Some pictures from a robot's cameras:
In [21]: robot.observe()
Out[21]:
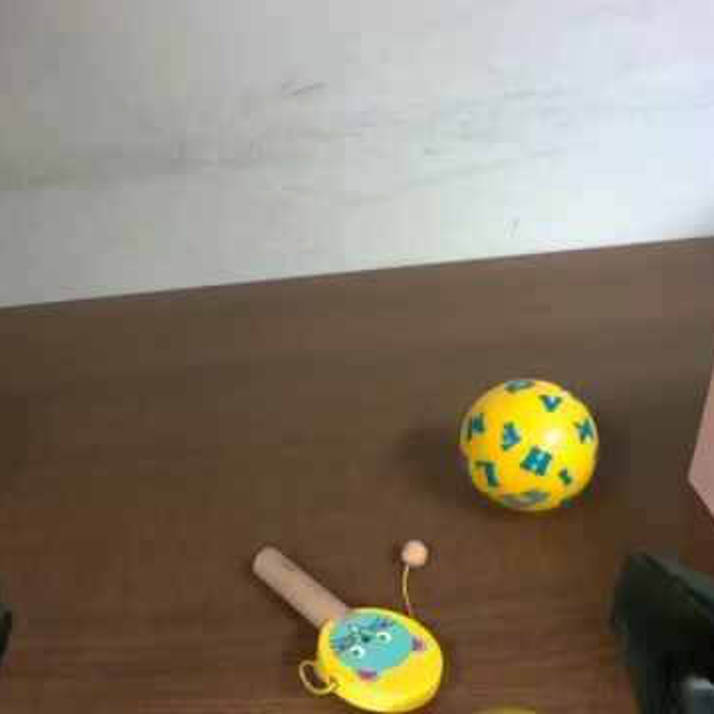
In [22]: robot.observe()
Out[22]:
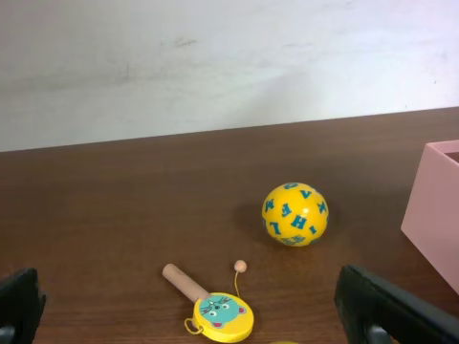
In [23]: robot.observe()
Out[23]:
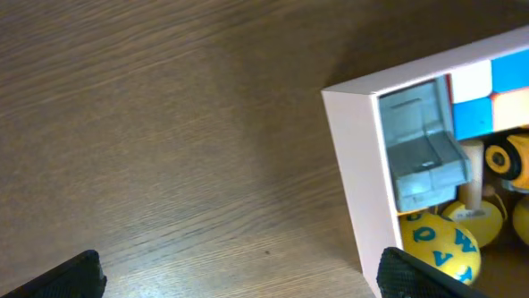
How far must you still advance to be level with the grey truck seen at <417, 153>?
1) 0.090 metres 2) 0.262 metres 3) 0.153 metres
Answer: 1
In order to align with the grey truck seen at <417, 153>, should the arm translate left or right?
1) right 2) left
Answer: 1
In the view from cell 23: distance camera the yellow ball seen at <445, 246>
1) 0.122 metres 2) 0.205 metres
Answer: 2
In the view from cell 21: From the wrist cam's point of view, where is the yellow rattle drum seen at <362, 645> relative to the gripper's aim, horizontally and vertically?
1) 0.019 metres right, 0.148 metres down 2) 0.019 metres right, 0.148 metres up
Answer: 1
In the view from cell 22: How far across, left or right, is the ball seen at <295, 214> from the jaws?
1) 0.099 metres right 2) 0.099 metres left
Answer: 1
